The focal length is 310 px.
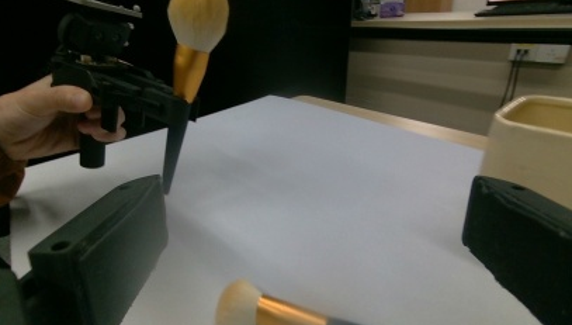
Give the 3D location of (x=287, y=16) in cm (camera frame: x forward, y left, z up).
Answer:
(126.8, -0.6, 60.7)

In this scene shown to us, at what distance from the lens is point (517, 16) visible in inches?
49.57

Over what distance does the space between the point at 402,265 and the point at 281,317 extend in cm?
11.0

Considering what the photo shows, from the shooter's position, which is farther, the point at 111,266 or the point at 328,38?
the point at 328,38

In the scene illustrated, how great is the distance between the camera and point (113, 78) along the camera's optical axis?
0.27 meters

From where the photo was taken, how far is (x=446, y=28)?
104.8cm

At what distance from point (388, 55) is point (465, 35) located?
1.931 ft

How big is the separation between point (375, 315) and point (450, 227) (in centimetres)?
12.2

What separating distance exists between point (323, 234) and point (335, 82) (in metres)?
1.28

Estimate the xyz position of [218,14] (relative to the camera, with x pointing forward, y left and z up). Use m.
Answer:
(0.229, 0.051, 0.111)

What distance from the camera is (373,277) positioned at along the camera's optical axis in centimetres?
23.5

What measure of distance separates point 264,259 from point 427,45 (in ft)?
4.86

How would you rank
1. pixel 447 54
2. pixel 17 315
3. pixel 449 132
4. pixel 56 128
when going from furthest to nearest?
pixel 447 54 > pixel 449 132 > pixel 56 128 > pixel 17 315

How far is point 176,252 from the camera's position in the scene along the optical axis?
0.910 ft

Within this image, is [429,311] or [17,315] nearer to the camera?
[17,315]

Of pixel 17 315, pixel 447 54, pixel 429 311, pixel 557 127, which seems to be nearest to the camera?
pixel 17 315

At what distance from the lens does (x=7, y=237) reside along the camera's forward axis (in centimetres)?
31.8

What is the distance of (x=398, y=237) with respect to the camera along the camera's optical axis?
27.2 centimetres

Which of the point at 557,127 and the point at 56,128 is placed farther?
the point at 56,128

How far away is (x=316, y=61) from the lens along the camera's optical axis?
1.39m

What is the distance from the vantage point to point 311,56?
137.6 cm

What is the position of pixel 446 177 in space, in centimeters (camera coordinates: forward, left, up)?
(34.9, -18.4, -1.8)

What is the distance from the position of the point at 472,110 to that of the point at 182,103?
147.8 centimetres
